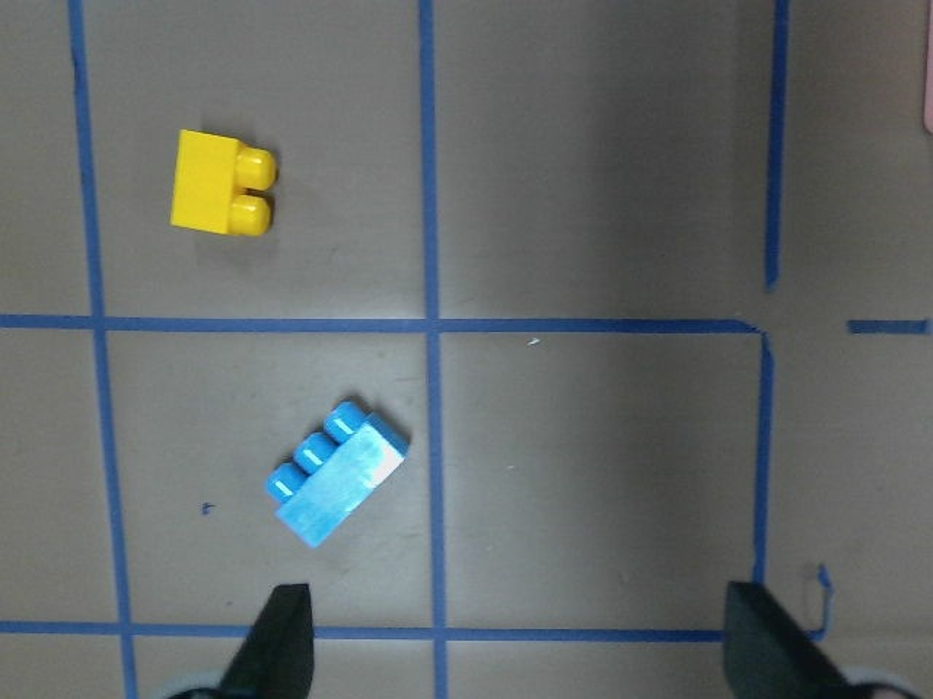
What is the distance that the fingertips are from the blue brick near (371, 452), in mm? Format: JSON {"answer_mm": 318}
